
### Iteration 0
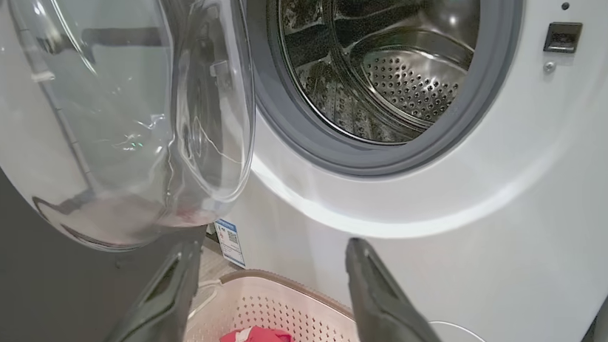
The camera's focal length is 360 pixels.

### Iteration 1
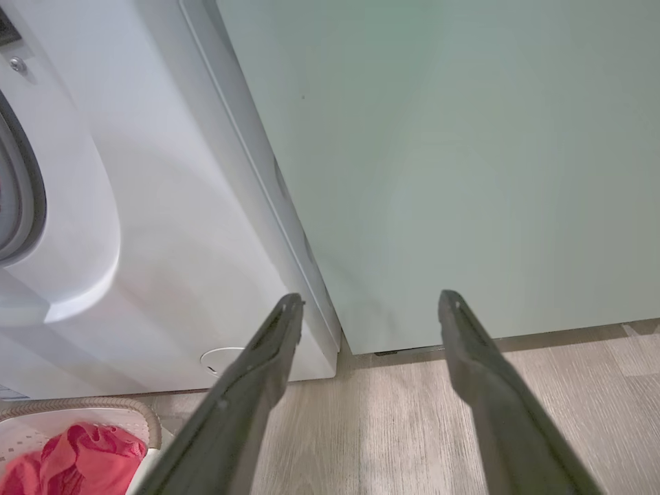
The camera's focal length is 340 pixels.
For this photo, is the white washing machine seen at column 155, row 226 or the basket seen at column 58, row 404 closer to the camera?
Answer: The white washing machine.
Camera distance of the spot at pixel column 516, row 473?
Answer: 55 mm.
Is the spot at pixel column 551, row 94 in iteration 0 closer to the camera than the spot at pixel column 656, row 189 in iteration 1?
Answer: No.
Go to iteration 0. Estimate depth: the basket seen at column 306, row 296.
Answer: 528 mm.
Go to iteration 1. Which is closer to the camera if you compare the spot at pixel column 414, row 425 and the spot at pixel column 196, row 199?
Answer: The spot at pixel column 196, row 199.
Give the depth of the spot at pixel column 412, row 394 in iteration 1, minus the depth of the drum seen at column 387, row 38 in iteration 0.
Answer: -310 mm.
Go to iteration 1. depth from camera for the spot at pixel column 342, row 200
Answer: 259 mm.
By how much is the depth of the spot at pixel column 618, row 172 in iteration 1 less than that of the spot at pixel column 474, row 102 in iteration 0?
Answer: 132 mm.
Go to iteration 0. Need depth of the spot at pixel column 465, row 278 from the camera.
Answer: 430 mm.
